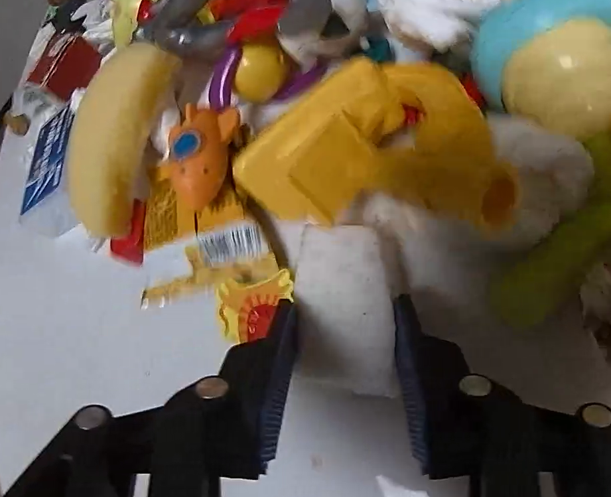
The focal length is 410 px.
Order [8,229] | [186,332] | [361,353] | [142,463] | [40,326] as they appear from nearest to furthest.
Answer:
[142,463], [361,353], [186,332], [40,326], [8,229]

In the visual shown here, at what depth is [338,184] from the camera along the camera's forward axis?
128 millimetres

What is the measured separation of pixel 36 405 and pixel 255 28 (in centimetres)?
25.9

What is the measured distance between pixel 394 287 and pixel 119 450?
0.093m

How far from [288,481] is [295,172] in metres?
0.109

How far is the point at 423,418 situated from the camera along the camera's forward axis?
0.241 feet

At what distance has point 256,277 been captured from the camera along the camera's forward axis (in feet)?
0.507

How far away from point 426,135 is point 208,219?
9.4 centimetres

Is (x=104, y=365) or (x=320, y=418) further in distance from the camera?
(x=104, y=365)

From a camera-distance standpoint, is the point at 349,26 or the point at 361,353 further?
the point at 349,26

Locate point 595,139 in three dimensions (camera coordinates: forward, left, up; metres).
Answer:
(0.087, -0.078, 0.028)

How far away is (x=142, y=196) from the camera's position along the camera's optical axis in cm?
18.1

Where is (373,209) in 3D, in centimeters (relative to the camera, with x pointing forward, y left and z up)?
(14.8, -2.5, 1.4)

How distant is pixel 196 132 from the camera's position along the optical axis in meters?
0.145

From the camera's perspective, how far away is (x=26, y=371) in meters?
0.228

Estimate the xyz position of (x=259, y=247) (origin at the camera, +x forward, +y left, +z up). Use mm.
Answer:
(152, 17, 0)

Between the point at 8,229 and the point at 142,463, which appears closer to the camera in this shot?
the point at 142,463

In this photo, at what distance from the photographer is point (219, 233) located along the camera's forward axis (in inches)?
6.15

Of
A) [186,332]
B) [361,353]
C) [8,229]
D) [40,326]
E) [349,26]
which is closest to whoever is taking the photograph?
[361,353]

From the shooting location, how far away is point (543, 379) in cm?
10.5

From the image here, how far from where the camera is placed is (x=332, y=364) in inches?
4.66

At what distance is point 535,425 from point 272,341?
0.211ft

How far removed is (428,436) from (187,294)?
5.18 inches
